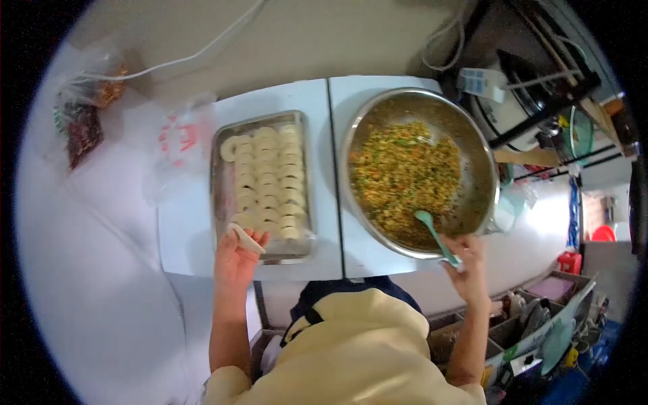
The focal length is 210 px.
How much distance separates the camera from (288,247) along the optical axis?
0.469m

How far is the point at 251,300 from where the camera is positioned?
1198mm

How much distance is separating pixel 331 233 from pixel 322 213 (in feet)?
0.166

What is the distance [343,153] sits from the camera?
0.370 meters

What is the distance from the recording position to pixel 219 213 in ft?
1.582

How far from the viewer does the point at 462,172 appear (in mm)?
436

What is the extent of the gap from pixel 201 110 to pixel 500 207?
165.2cm

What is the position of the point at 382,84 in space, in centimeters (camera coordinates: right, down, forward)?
(14.5, -34.5, 48.9)

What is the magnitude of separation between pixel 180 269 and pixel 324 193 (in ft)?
1.768

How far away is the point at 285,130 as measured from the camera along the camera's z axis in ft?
1.541

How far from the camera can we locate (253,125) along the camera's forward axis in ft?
1.528

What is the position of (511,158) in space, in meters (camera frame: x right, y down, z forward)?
(0.522, -0.146, 0.413)

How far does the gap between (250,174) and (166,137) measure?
332mm

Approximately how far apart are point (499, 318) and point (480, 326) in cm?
135.4

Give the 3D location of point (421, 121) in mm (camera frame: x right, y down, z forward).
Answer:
(232, -220, 454)

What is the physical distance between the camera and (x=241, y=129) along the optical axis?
46.7 cm

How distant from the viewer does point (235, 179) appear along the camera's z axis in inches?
18.94
